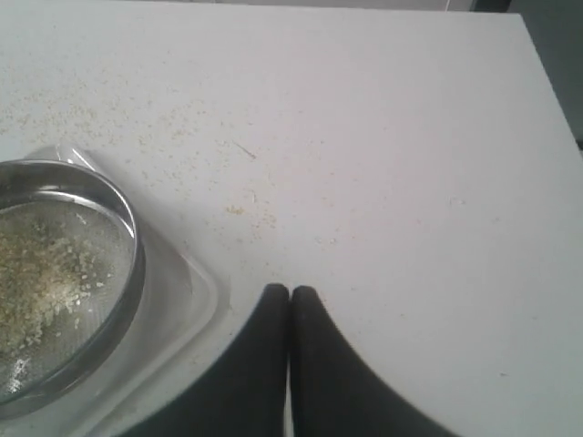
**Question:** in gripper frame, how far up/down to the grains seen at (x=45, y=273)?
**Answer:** The gripper's vertical error to the grains seen at (x=45, y=273), expressed in its own frame, is 10.3 centimetres down.

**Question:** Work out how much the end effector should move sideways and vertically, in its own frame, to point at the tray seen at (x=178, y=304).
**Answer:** The alignment correction needed for the tray seen at (x=178, y=304) in gripper coordinates is 8.5 centimetres to the left and 13.0 centimetres down.

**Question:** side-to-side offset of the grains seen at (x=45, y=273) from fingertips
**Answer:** The lateral shift required before the jaws line up with the grains seen at (x=45, y=273) is 18.5 centimetres to the left.

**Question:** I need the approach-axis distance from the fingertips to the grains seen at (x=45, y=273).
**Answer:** The grains seen at (x=45, y=273) lie ahead of the gripper tips, along the gripper axis, by 20.6 centimetres.

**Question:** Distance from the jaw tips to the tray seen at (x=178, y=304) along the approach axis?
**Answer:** Depth-wise, along the approach, the tray seen at (x=178, y=304) lies in front of the fingers by 20.4 centimetres.

